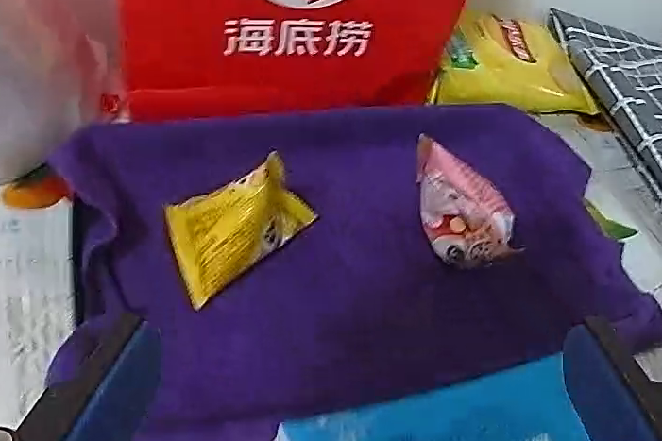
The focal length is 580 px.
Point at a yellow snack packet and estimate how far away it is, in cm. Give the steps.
Pixel: (234, 226)
Edge pixels: (211, 191), (256, 263)
Size in pixels = sqrt((256 - 211)^2 + (263 - 191)^2) = 85 px
Actual size: about 4.8 cm
Distance = focal length * actual size / size in pixels = 580 * 4.8 / 85 = 32.8 cm
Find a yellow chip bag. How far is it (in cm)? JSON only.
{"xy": [508, 65], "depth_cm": 48.2}
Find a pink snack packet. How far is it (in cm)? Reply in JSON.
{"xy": [466, 221], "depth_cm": 35.5}
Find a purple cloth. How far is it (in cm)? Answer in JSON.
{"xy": [357, 296], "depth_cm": 33.9}
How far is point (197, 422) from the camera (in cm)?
25.2
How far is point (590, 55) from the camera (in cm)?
49.7
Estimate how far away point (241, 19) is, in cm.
34.0
